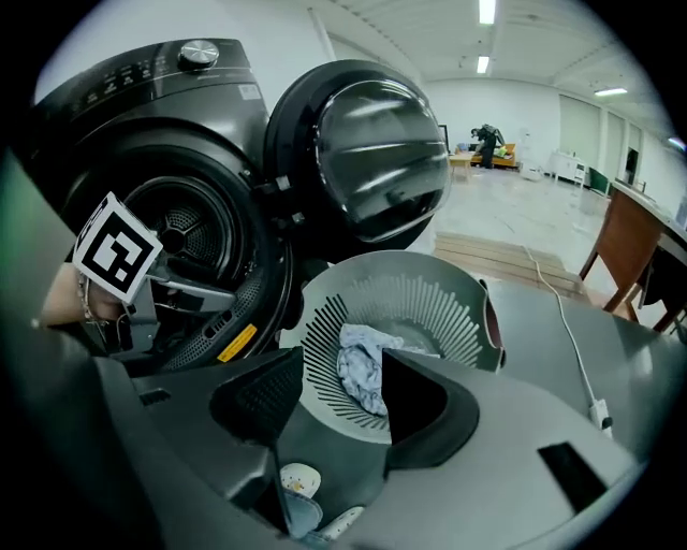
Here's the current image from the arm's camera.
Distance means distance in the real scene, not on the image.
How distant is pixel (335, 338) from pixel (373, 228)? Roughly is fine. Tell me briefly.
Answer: Around 31 cm.
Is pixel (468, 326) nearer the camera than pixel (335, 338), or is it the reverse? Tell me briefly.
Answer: Pixel (468, 326), by the look of it.
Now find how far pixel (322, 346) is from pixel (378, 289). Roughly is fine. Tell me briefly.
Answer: Roughly 20 cm in a straight line.
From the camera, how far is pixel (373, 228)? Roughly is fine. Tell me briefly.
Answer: Close to 30 cm.
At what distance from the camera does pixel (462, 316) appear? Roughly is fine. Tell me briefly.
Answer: It's 27 cm away.
